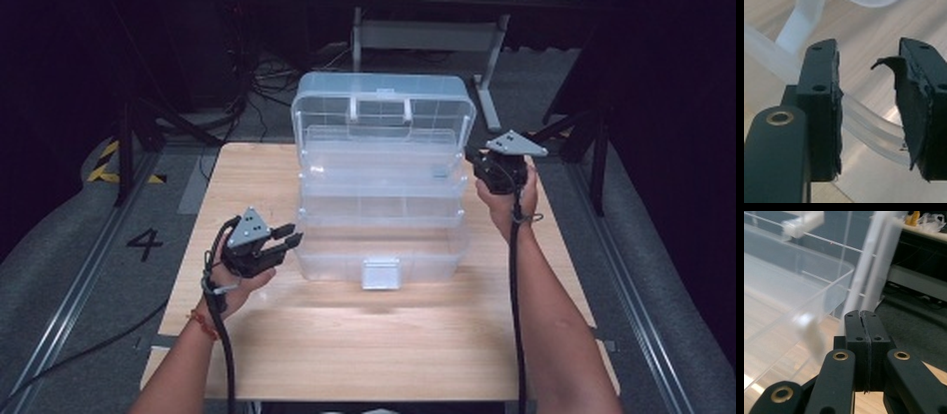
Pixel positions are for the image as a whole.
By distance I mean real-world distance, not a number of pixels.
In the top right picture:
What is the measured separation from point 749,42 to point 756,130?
84mm

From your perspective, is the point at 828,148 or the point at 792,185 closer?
the point at 792,185

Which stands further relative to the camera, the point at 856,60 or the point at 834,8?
the point at 834,8

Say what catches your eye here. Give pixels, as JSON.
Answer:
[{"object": "bottom bin", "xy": [868, 123]}]

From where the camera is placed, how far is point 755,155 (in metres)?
0.066

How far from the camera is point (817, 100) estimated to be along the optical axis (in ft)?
0.274

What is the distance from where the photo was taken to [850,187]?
0.649 ft

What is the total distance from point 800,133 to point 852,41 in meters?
0.220

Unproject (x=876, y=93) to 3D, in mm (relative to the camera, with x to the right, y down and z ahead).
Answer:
(23, -6, 245)

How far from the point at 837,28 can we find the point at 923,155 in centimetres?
22.2

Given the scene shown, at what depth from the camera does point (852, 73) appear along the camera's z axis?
25.8 centimetres

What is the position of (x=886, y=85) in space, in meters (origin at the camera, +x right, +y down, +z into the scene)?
(0.031, -0.012, 0.248)

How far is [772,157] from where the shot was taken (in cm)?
6.5

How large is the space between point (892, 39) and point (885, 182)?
135mm

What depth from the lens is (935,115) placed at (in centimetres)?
8.3

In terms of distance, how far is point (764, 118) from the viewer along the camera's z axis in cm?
7.7

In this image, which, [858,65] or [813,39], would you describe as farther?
[813,39]

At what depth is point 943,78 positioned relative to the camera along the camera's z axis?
86mm
